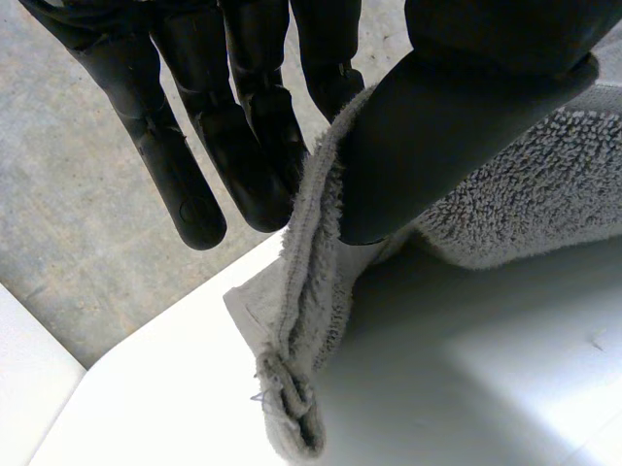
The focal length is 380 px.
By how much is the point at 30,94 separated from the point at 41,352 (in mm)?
361

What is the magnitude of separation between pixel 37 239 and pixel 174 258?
193 millimetres

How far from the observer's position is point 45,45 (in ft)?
1.691

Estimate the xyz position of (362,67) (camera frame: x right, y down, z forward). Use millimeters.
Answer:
(85, -280, 630)

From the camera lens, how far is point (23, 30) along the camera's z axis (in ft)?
1.663

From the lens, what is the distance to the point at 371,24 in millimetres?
622

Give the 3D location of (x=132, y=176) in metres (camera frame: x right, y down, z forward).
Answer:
(-0.269, -0.090, 0.569)

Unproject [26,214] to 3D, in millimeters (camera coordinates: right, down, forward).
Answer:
(-410, -32, 543)

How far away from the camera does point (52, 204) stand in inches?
21.63

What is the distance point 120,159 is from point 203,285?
22.5cm

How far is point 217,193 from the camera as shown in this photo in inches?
23.75

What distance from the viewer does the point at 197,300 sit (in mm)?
551

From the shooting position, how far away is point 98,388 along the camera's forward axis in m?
0.477

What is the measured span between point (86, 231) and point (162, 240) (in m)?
0.108

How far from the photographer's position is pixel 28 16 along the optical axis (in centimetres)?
50.7

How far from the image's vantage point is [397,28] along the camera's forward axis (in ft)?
2.082

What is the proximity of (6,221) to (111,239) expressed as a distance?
5.46 inches

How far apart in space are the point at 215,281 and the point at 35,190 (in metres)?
0.285
